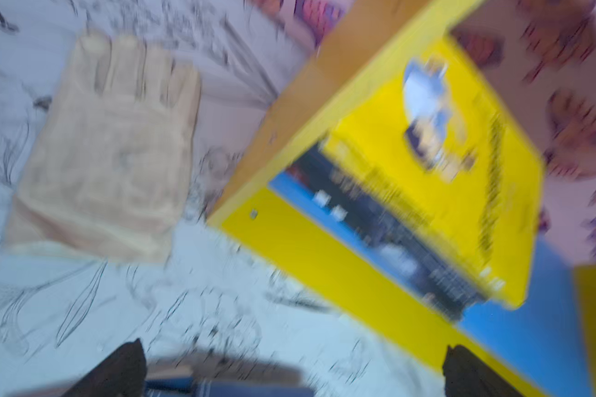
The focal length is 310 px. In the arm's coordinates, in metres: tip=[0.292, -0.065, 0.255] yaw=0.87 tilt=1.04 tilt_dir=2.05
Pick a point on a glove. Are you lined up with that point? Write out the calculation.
Glove: at (108, 146)
Where the gripper would land if lowered vertically: (142, 356)
Error right in the picture ≈ -0.067 m
Error up in the picture ≈ 0.177 m
Picture right, in the arm's axes = (cos(yaw), sin(yaw)) = (cos(0.87), sin(0.87)) = (0.645, 0.764)
Picture up, in the arm's axes = (-sin(yaw), cos(yaw)) = (-0.764, 0.645)
Move = error right × picture right + error up × picture up = -0.067 × (0.645, 0.764) + 0.177 × (-0.764, 0.645) = (-0.178, 0.063) m
New position = tip + move = (0.292, -0.065) + (-0.178, 0.063) = (0.114, -0.002) m
Length of the move = √((-0.178)² + 0.063²) = 0.189 m
Lined up (within 0.02 m)? 0.189 ≥ 0.02, so no
